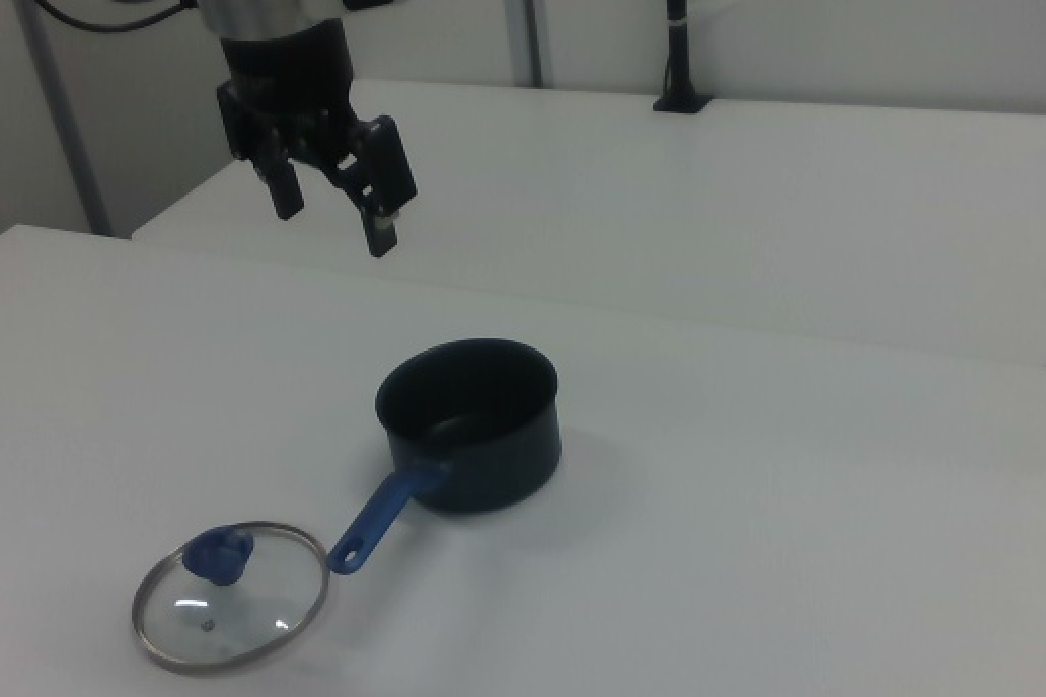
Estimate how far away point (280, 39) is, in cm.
74.8
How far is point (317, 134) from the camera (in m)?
0.785
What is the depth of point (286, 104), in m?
0.752
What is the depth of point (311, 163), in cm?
81.0
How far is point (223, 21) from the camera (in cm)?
71.5
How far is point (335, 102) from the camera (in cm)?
76.5
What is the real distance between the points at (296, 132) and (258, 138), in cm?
7.7
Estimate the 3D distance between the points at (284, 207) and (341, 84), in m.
0.139
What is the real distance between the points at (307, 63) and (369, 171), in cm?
7.6
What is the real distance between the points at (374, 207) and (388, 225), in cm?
2.1
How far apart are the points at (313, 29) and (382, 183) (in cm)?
10.1
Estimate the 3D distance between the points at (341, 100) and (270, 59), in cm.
5.5
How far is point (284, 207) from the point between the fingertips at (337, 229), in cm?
4.5
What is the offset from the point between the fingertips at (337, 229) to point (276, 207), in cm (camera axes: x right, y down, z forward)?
-4.5, -1.7, 1.0
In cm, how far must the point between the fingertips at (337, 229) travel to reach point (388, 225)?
6.1
